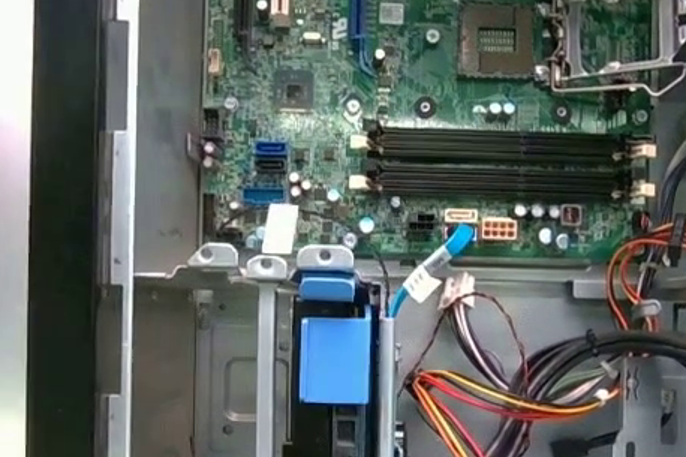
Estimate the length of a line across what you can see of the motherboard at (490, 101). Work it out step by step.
True size ≈ 24.3 cm
Endpoints: (202, 101), (652, 101)
Size in pixels = 652 − 202 = 450 px
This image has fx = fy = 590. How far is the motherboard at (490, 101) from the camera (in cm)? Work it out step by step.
Depth = focal length × true size / size in pixels = 590 × 24.3 / 450 = 31.9 cm
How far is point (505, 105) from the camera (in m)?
0.316
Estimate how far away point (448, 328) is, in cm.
32.8
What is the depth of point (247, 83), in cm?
31.7
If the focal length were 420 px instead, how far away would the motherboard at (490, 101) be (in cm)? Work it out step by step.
Depth = focal length × true size / size in pixels = 420 × 24.3 / 450 = 22.7 cm
